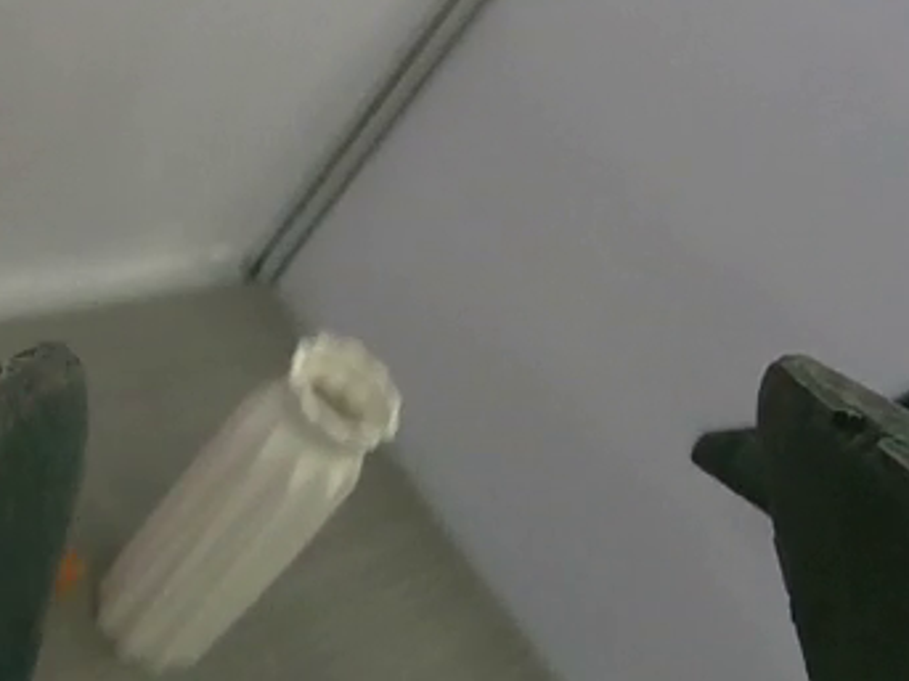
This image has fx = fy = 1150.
How wide is the white vase where the fingers would close on it? Answer: ~7.7 centimetres
For this image, determine the depth of the white vase. Answer: ~63.2 centimetres
